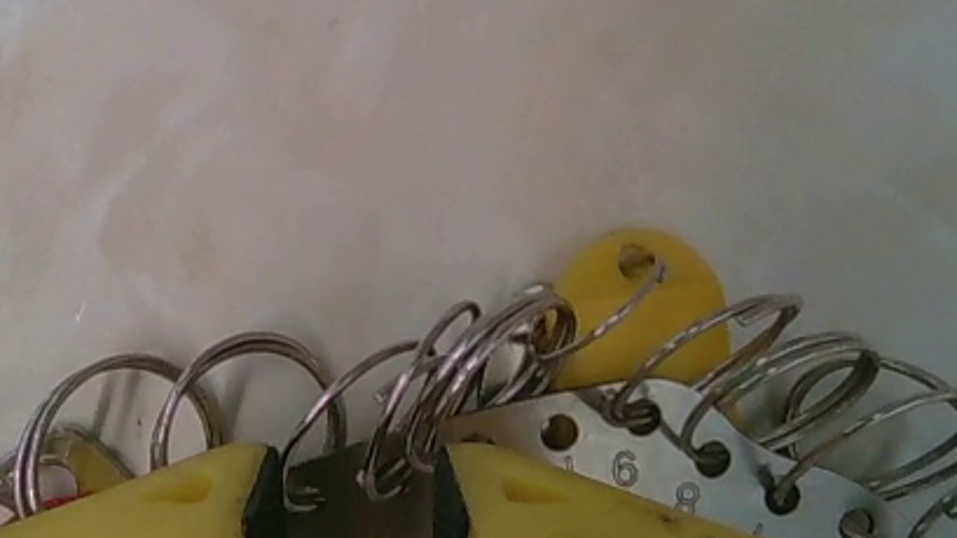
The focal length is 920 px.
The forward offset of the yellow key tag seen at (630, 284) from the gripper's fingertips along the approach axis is 0.02 m.
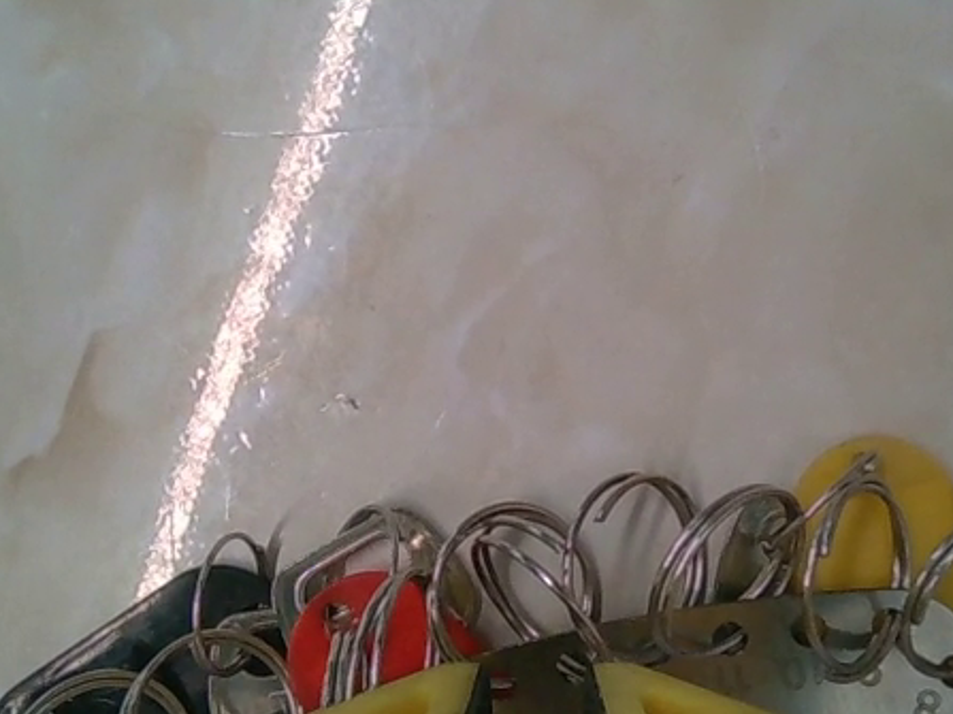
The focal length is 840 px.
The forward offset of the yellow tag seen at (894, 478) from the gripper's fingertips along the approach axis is 0.02 m.
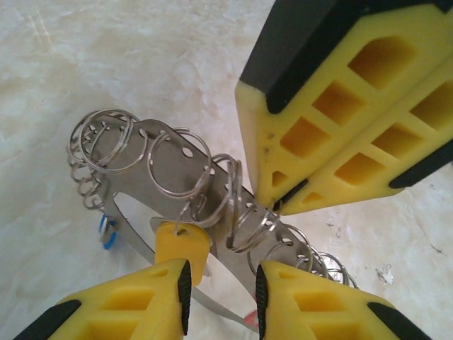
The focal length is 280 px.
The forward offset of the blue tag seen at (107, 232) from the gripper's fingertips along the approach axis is 0.10 m.
